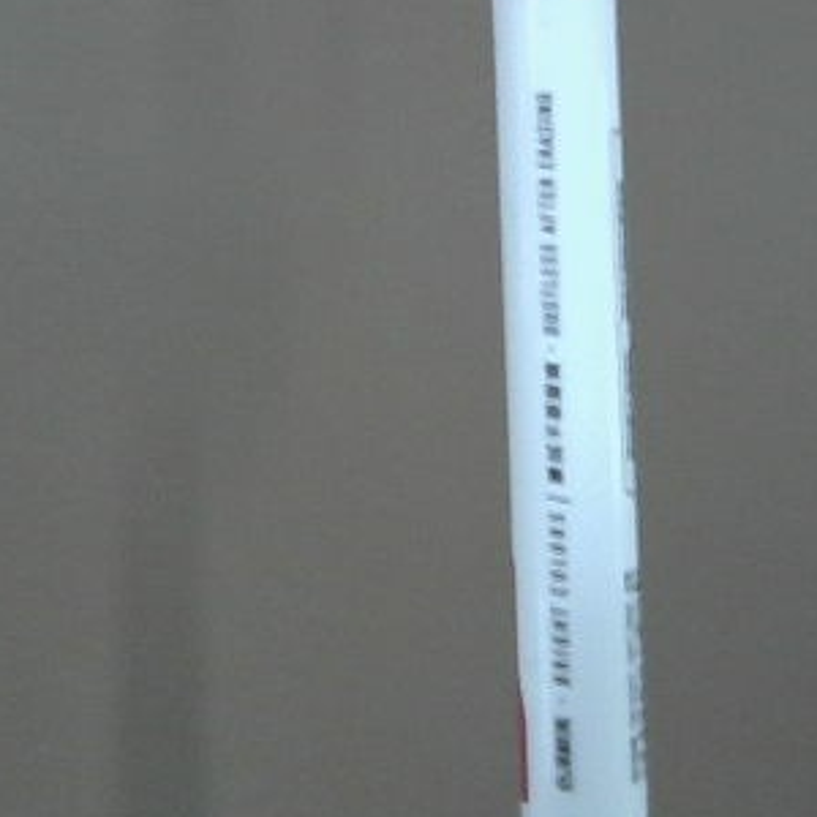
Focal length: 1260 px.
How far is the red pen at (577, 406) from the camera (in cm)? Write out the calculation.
Real size ≈ 1.4 cm
Opposite edges: (509, 409), (631, 404)
Apparent size = √((631 − 509)² + (409 − 404)²) = 122 px
Distance from the camera = focal length × real size ÷ apparent size = 1260 × 1.4 ÷ 122 = 14.5 cm
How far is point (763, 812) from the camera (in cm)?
27.9
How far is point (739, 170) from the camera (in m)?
0.303
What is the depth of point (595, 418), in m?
0.139
